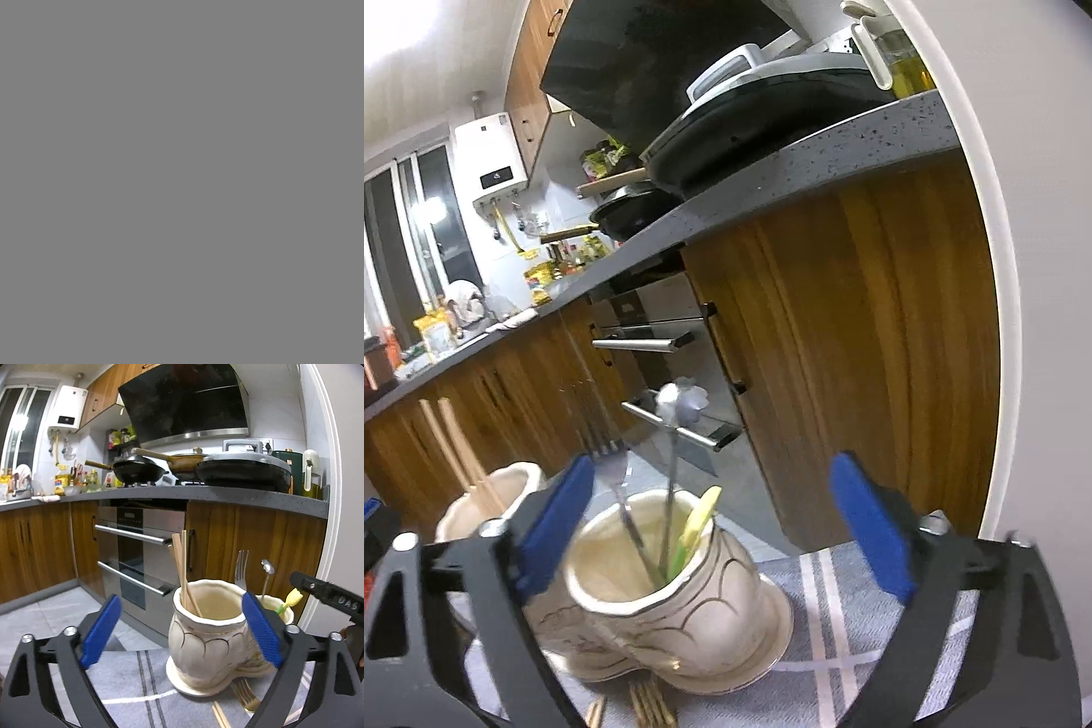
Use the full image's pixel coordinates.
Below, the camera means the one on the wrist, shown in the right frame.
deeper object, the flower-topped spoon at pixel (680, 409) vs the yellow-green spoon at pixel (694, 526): flower-topped spoon
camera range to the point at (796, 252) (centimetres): 35
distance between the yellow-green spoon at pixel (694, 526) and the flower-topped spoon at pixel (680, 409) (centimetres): 6
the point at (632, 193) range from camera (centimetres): 98
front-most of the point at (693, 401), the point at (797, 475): point at (693, 401)
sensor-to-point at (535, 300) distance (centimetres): 162
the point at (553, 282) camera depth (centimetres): 150
